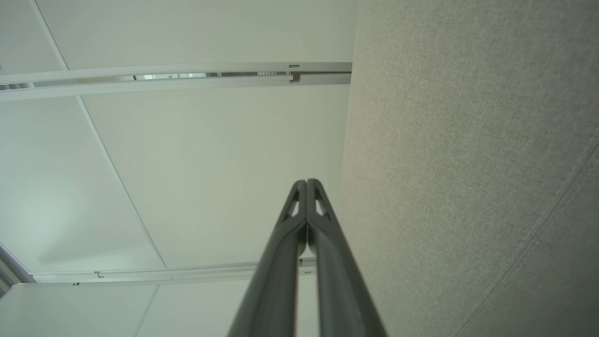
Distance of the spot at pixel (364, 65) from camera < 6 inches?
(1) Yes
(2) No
(2)
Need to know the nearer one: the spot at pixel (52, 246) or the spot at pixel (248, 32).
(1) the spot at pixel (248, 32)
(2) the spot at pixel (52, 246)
(1)
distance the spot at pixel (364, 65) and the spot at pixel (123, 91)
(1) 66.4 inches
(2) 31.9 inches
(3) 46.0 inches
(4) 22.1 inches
(2)
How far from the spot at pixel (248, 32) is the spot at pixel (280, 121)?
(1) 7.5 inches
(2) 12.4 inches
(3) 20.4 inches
(2)
